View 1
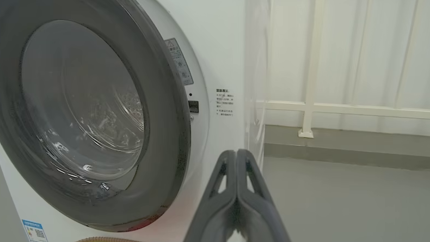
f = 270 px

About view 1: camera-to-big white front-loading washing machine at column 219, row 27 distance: 425 mm.
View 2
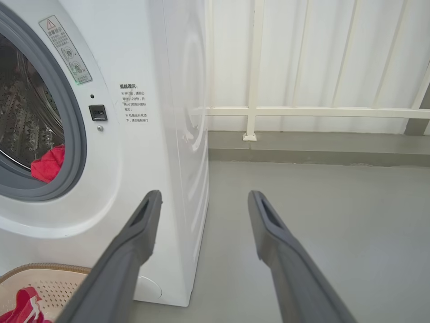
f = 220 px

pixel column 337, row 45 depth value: 1123 mm.
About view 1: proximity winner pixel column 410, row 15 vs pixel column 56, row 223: Pixel column 56, row 223.
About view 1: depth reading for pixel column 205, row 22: 428 mm.
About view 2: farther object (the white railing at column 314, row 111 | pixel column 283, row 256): The white railing at column 314, row 111.
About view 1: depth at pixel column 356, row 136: 1364 mm.
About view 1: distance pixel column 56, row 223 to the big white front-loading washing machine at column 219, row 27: 635 mm.
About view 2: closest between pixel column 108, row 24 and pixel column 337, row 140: Pixel column 108, row 24.
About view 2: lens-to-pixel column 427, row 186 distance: 969 mm.
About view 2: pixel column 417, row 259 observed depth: 639 mm.
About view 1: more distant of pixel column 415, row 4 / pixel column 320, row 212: Pixel column 415, row 4.
